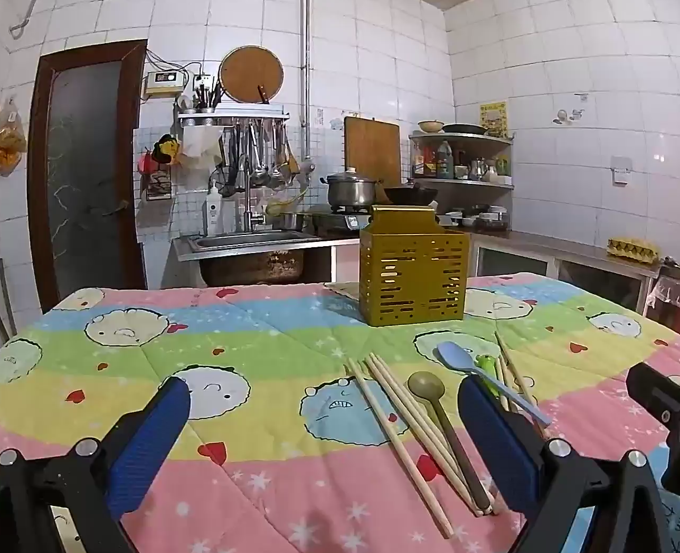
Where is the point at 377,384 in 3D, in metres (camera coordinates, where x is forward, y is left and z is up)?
(0.300, -0.037, -0.103)

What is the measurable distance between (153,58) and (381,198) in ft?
5.062

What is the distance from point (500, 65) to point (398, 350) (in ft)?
8.168

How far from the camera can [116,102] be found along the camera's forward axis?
1.195 metres

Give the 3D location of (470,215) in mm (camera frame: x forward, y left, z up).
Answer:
(2174, -933, 436)

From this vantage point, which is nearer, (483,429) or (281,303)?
(483,429)

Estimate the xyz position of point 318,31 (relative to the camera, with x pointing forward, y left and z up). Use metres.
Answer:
(1.629, 0.113, 1.546)

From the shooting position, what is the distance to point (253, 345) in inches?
14.79

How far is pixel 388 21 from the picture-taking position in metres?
1.853

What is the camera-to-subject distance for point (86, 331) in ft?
1.176

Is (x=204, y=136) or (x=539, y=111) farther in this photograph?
(x=539, y=111)

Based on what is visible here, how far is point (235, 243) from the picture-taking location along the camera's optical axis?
1333mm

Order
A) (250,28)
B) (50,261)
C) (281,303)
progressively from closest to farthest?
1. (281,303)
2. (50,261)
3. (250,28)

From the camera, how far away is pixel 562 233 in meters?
1.741

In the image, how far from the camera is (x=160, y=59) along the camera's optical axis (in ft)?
4.051

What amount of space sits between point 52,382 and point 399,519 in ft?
1.170

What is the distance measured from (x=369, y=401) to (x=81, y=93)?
189.8 cm

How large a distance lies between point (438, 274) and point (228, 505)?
0.390m

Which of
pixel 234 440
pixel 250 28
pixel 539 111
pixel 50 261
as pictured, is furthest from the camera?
pixel 539 111

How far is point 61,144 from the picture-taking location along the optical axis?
3.594 feet

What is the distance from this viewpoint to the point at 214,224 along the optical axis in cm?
154.3

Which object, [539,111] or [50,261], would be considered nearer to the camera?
[50,261]

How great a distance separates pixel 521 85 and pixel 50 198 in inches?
116.62
